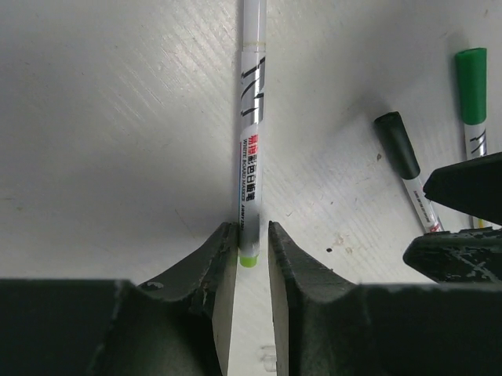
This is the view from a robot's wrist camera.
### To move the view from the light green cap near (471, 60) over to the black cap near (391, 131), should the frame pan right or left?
Left

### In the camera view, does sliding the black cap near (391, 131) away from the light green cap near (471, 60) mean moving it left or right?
Left

